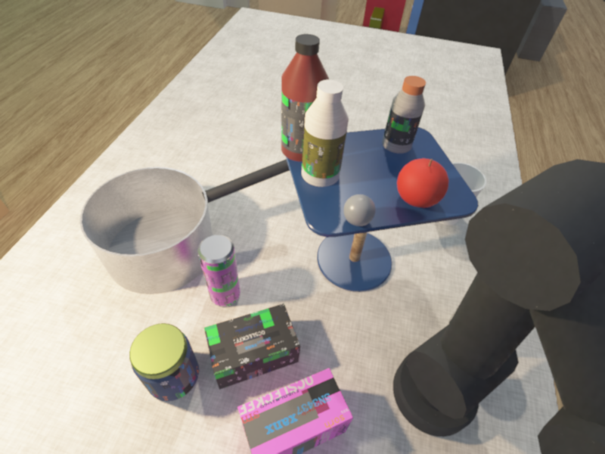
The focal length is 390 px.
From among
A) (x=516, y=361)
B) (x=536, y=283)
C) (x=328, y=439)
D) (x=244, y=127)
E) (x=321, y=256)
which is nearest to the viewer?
(x=536, y=283)

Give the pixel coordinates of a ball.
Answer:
(359, 209)

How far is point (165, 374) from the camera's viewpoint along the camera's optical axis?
1.599ft

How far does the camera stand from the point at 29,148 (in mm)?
1853

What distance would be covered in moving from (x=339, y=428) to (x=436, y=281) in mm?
331

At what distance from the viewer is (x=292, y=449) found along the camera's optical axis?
18.61 inches

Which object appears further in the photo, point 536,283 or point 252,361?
point 252,361

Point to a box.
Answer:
(296, 416)

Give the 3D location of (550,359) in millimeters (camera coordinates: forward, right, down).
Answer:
(332, 212, 114)

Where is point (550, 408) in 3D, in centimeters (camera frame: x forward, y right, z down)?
(57.5, 36.7, 27.0)

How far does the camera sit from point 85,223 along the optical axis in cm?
63.0

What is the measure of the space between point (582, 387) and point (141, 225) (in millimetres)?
712

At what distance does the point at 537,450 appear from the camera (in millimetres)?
538

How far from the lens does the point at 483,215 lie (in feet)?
0.99

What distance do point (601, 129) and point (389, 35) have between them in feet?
5.34

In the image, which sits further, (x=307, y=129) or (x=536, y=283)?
(x=307, y=129)

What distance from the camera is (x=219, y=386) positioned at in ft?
1.83

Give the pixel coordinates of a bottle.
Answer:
(404,116)

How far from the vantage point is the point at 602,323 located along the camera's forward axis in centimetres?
28.9

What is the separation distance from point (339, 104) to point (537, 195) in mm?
253
